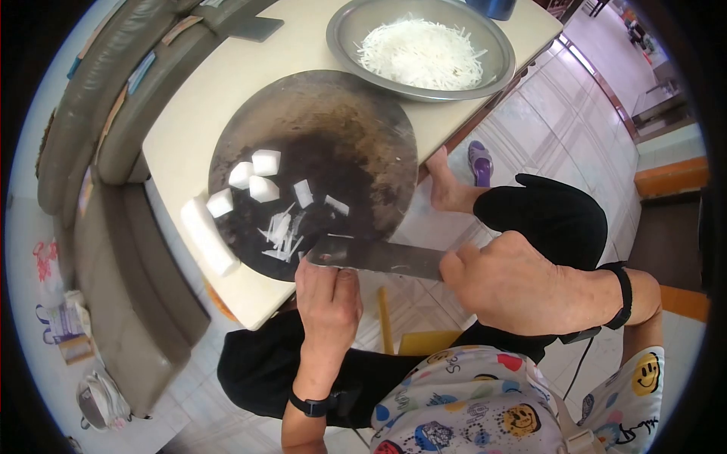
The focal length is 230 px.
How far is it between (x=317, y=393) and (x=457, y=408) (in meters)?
0.183

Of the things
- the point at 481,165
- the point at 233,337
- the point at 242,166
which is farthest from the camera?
the point at 481,165

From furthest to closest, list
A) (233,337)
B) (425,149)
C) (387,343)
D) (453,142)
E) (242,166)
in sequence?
(453,142)
(387,343)
(233,337)
(425,149)
(242,166)

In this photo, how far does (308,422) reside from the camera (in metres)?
0.258

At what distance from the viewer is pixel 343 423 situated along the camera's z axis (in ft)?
1.013

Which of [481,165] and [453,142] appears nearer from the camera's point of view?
[453,142]

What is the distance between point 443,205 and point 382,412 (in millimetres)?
516

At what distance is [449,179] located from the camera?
1.819 feet

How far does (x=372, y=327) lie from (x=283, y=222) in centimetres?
60.7

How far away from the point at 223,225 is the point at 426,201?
635mm

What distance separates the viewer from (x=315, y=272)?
23.9 cm

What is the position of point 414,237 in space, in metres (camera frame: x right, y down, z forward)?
(0.173, -0.008, 0.764)

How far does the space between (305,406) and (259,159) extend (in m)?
0.342

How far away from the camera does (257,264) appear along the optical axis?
0.961ft

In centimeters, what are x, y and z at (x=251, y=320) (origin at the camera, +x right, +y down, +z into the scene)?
(-18.2, 13.4, 33.6)

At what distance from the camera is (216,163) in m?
0.301

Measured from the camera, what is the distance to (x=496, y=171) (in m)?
0.727

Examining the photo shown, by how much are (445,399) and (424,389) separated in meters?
0.036

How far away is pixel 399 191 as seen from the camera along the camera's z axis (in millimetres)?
274

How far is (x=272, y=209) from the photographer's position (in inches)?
11.35

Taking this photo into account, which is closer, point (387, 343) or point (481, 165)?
point (387, 343)

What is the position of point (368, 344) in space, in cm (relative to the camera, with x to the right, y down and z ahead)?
(2.4, 37.8, 77.9)
